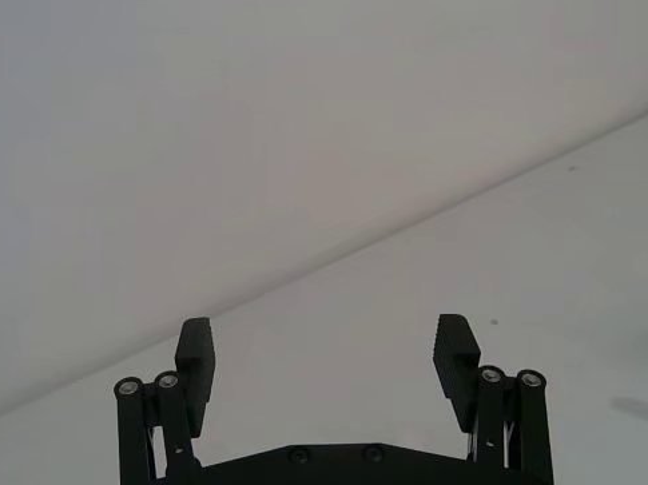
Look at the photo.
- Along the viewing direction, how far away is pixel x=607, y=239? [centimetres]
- 50cm
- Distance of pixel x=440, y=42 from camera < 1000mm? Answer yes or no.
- yes
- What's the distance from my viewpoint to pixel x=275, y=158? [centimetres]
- 50cm
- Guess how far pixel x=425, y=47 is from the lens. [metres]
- 0.53m
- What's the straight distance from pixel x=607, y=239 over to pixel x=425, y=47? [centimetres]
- 25cm
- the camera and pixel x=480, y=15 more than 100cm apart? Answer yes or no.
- no
